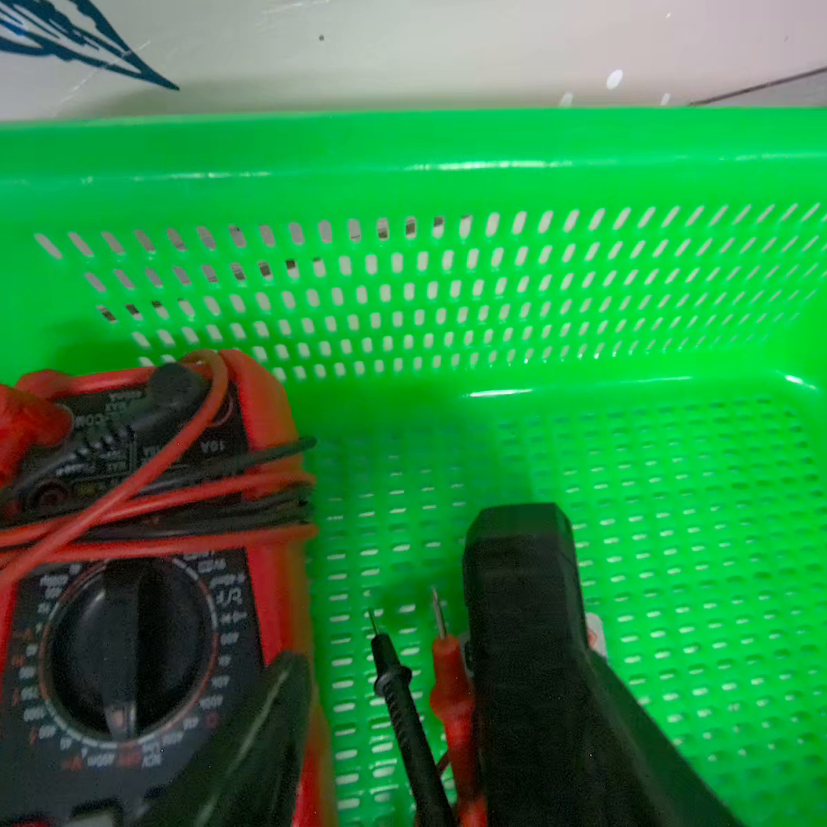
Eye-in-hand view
The red-and-black multimeter at pixel (135, 639) lies, in relation to the green basket at pixel (741, 331), on the left side of it in the image.
Vertical direction of the red-and-black multimeter at pixel (135, 639) from the green basket at pixel (741, 331) in the frame: down
the depth move for the green basket at pixel (741, 331) to reach the red-and-black multimeter at pixel (135, 639), relative to the camera, is closer
